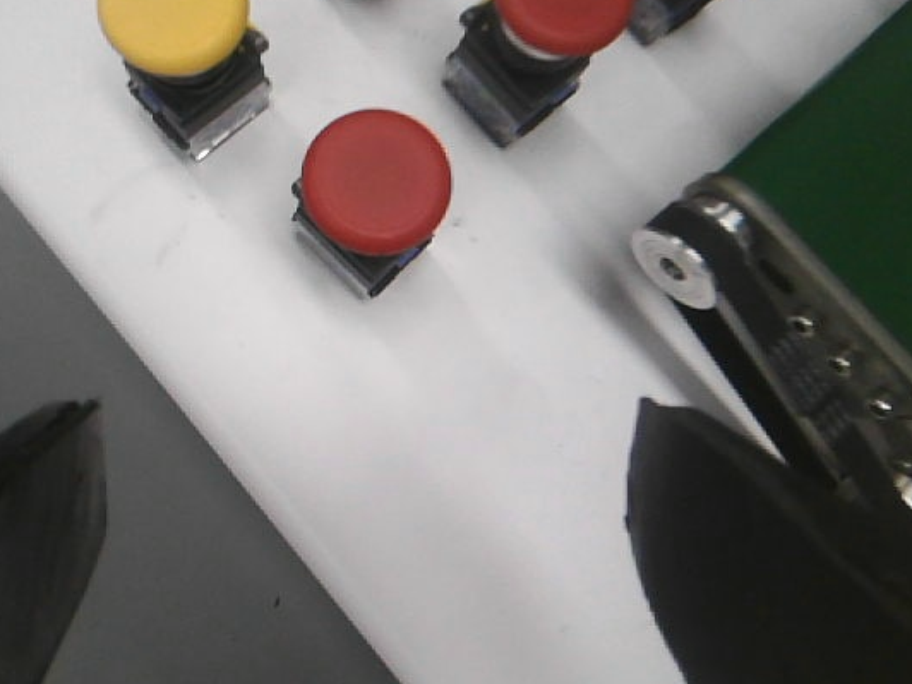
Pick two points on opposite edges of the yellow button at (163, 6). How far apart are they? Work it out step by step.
Real span ≈ 3.7 cm
Edge pixels: (98, 6), (247, 6)
Span in pixels = 247 - 98 = 149 px
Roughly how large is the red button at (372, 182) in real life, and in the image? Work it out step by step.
Real span ≈ 3.7 cm
Edge pixels: (302, 182), (450, 182)
Span in pixels = 450 - 302 = 148 px
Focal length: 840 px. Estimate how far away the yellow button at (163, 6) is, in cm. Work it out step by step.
Depth = focal length * real span / span in pixels = 840 * 3.7 / 149 = 20.9 cm
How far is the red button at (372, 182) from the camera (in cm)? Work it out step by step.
Depth = focal length * real span / span in pixels = 840 * 3.7 / 148 = 21.0 cm
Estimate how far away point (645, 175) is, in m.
0.292
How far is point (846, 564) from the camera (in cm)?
7.2
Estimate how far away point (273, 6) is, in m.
0.294
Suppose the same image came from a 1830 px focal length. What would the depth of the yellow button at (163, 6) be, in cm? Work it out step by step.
Depth = focal length * real span / span in pixels = 1830 * 3.7 / 149 = 45.4 cm
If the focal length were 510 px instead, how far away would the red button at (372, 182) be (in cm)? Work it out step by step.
Depth = focal length * real span / span in pixels = 510 * 3.7 / 148 = 12.8 cm
